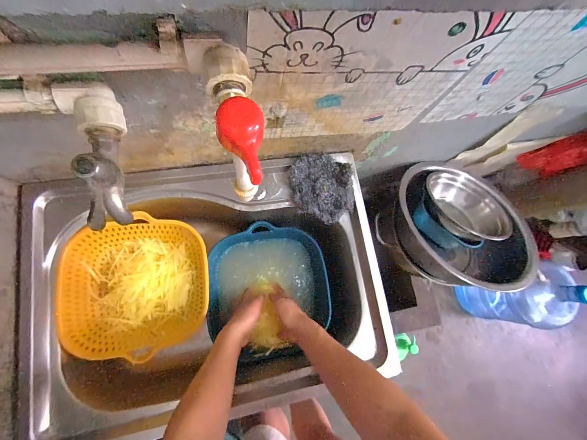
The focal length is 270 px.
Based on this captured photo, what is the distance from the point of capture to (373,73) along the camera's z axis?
12.82 inches

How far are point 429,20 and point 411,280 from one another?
74.1cm

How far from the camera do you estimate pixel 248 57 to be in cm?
26.6

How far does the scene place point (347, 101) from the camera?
1.222ft

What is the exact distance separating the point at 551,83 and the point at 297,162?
16.84 inches

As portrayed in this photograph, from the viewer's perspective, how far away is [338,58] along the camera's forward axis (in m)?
0.288

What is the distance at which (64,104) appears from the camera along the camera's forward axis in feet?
0.805

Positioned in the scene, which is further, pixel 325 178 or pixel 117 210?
pixel 325 178

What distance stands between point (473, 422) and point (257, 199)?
4.694ft

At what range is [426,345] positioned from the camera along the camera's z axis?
120.3cm

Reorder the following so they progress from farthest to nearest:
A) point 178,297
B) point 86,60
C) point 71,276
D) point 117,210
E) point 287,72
point 178,297, point 71,276, point 287,72, point 117,210, point 86,60

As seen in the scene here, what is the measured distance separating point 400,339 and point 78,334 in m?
0.928

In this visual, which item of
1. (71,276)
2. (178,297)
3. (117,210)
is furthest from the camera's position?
(178,297)

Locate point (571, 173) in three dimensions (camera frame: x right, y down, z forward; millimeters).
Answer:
(792, -133, 756)

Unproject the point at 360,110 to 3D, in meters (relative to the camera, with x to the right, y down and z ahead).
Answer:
(0.101, -0.165, 0.401)

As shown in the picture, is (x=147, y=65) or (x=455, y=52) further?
(x=455, y=52)

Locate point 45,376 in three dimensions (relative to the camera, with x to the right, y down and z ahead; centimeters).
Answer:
(-38.1, 24.1, 40.7)

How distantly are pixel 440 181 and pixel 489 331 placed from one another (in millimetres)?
1042

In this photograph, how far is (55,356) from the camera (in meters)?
0.420

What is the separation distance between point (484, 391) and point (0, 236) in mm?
1756

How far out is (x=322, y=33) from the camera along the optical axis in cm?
25.5

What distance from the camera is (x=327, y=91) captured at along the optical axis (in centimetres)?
34.2

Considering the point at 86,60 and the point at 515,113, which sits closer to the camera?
the point at 86,60
